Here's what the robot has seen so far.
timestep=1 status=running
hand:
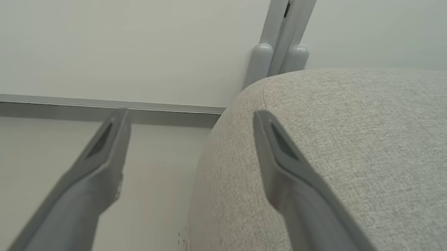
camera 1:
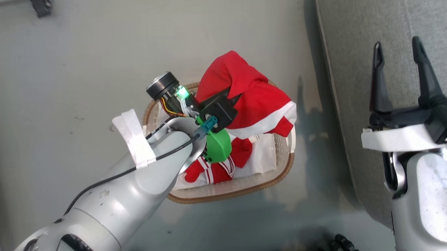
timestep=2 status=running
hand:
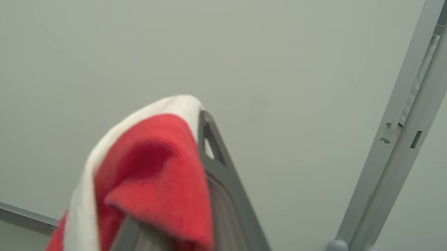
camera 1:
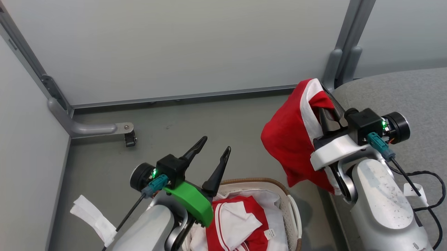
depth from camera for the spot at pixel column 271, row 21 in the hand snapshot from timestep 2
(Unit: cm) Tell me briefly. 57.1 centimeters, roughly.
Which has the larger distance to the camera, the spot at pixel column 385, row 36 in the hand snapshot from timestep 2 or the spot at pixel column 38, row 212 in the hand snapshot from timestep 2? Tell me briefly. The spot at pixel column 38, row 212 in the hand snapshot from timestep 2 is further.
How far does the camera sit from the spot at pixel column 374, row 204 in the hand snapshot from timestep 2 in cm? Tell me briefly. It's about 63.3 centimeters away.
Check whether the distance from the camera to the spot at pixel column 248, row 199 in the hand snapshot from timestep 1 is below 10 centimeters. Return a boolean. false
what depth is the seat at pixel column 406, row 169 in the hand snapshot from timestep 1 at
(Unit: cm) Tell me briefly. About 21.7 centimeters from the camera.
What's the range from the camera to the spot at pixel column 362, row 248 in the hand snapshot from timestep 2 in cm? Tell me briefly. Looks like 65.3 centimeters.
